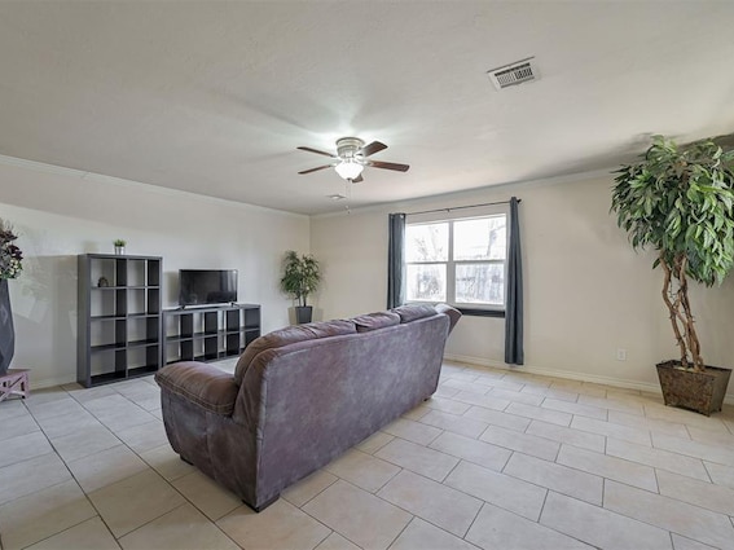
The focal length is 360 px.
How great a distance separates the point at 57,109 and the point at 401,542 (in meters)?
3.59

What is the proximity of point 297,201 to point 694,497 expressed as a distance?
5.21 metres

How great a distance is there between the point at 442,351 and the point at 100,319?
12.6 ft

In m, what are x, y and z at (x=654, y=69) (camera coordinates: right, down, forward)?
(1.69, -1.22, 2.20)

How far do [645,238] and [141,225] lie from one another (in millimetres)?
5688

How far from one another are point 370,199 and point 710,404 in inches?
175

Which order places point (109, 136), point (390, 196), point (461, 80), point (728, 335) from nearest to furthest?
point (461, 80) < point (109, 136) < point (728, 335) < point (390, 196)

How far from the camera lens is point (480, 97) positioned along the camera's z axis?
248 cm

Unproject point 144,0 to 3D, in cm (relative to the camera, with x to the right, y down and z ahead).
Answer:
(-102, -125, 158)

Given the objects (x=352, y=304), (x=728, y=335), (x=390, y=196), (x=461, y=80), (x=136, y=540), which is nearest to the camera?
(x=136, y=540)

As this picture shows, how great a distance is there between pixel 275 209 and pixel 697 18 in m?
5.49

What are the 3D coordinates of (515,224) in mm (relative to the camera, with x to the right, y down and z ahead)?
(1899, -648, 4690)

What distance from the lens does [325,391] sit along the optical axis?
2.16 metres

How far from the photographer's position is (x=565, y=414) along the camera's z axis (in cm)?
334

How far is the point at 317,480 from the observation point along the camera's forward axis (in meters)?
2.22

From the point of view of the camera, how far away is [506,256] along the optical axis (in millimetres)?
4835

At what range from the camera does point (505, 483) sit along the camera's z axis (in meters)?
2.26

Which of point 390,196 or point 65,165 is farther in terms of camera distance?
point 390,196

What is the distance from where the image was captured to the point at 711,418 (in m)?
3.31

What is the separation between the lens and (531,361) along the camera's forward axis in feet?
15.4

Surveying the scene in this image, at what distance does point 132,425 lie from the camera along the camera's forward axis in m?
2.90

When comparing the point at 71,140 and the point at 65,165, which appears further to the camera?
the point at 65,165

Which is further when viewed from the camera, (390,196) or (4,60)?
(390,196)
